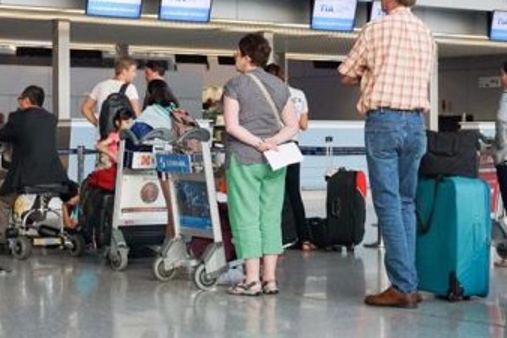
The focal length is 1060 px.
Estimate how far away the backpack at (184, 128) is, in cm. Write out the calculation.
Edges: (181, 108), (189, 153)
Actual size ≈ 30.3 cm
Size in pixels = √((189 − 181)² + (153 − 108)²) = 46 px
Distance = focal length × actual size ÷ size in pixels = 1060 × 30.3 ÷ 46 = 698.2 cm
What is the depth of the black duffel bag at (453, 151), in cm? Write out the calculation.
Edges: (420, 161), (478, 161)
Actual size ≈ 32.3 cm
Size in pixels = 478 − 420 = 58 px
Distance = focal length × actual size ÷ size in pixels = 1060 × 32.3 ÷ 58 = 590.3 cm
